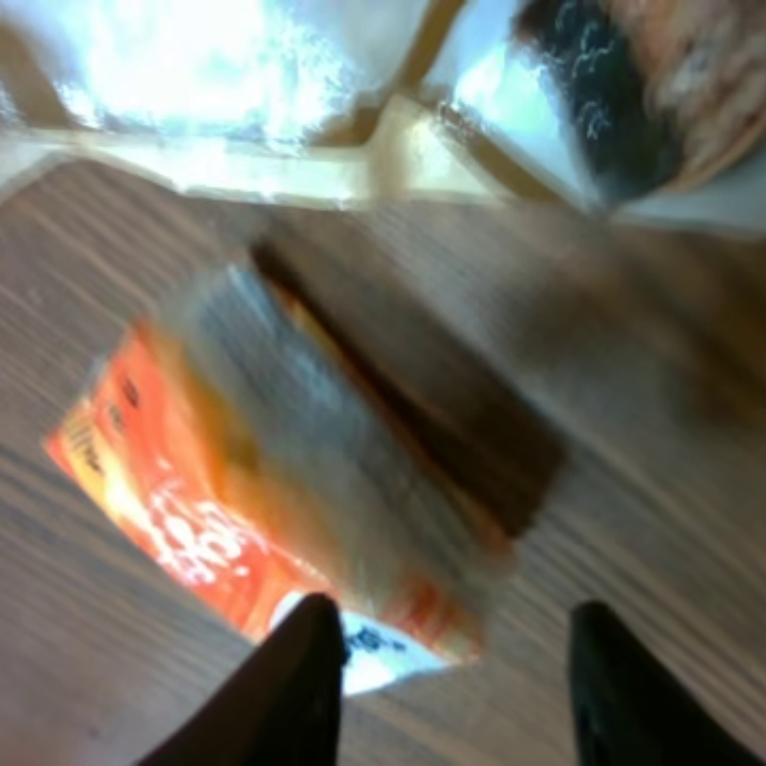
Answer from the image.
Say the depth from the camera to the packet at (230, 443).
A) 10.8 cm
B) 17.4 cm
A
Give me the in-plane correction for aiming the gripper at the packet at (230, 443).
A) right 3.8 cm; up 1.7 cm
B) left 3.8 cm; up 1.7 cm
B
